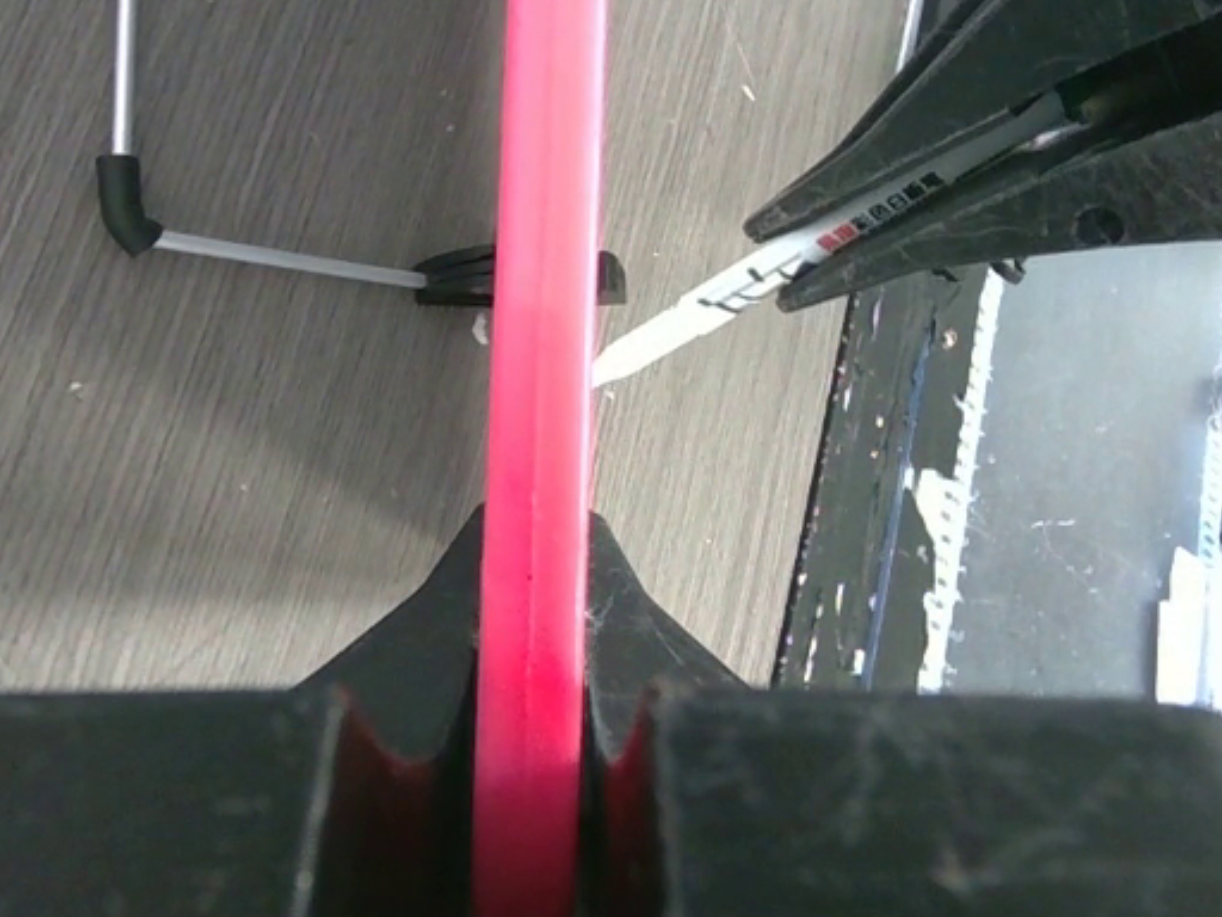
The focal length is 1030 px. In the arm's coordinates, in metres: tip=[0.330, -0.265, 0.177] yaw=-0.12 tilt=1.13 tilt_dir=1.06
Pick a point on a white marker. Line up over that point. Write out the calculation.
White marker: pixel (767, 268)
Spot straight below the gripper: (159, 526)
Offset right in the picture ≈ 0.090 m
Offset up in the picture ≈ 0.058 m
Picture right, in the arm's axes = (cos(yaw), sin(yaw)) = (cos(-0.12), sin(-0.12)) = (0.993, -0.120)
Picture up, in the arm's axes = (-sin(yaw), cos(yaw)) = (0.120, 0.993)
Move = offset right × picture right + offset up × picture up = 0.090 × (0.993, -0.120) + 0.058 × (0.120, 0.993) = (0.096, 0.047) m
Goal = tip + move = (0.330, -0.265) + (0.096, 0.047) = (0.426, -0.218) m
Length of the move = √(0.096² + 0.047²) = 0.107 m
Lined up already (within 0.02 m)? 0.107 ≥ 0.02, so no
